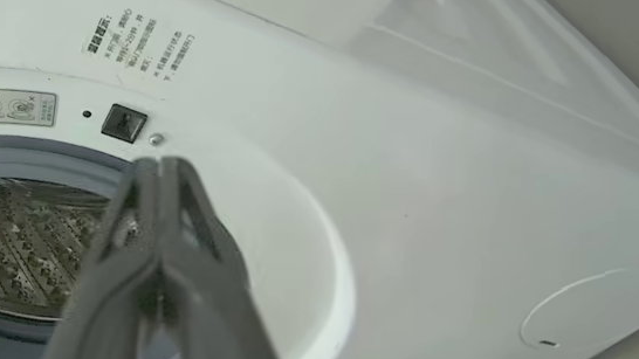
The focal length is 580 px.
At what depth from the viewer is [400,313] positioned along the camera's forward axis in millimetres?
476

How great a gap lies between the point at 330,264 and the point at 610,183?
180 millimetres

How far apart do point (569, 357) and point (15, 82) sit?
1.647 ft

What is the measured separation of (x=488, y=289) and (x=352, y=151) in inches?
7.26

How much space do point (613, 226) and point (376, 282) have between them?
155mm

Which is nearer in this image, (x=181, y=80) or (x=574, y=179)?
(x=181, y=80)

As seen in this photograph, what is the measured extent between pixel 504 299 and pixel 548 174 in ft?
0.42

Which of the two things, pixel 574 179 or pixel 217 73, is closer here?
pixel 217 73

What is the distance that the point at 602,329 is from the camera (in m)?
0.54

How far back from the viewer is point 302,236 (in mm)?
424

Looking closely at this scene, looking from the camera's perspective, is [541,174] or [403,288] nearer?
[541,174]

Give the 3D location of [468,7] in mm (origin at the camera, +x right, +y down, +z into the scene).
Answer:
(123, -148, 539)

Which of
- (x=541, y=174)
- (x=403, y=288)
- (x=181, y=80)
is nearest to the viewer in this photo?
(x=181, y=80)

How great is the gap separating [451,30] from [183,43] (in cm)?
23.0

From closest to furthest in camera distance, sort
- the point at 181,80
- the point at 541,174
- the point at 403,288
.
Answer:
the point at 181,80
the point at 541,174
the point at 403,288

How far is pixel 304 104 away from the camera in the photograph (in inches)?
12.48

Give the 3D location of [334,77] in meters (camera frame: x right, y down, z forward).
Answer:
(0.006, -0.053, 0.309)

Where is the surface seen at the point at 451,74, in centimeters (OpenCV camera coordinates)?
(7.3, -6.2, 36.5)

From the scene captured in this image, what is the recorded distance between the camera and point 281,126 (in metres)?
0.32

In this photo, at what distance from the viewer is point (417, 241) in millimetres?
416

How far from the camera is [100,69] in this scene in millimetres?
274

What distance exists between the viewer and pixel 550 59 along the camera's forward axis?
53.8cm

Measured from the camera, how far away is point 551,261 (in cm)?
46.0
